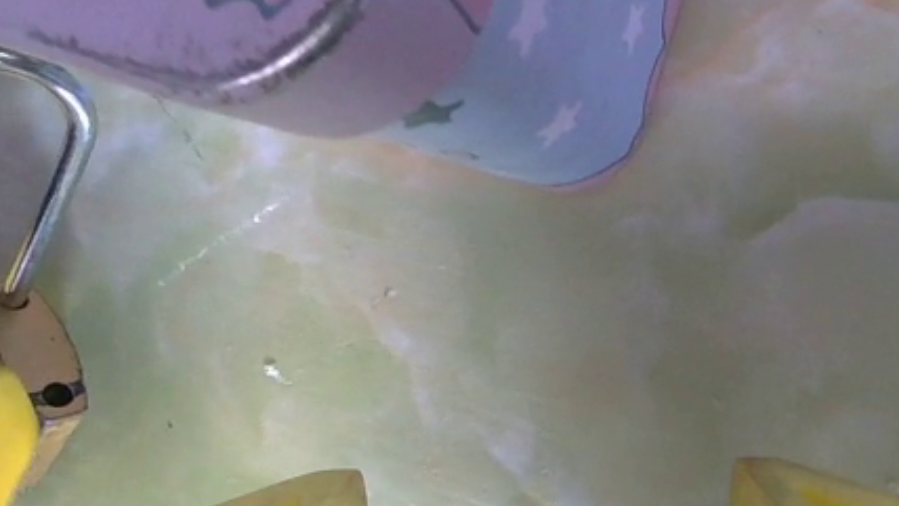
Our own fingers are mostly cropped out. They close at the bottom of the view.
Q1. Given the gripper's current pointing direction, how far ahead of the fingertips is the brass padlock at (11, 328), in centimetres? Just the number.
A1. 5.7

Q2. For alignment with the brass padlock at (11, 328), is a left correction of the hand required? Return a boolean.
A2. True

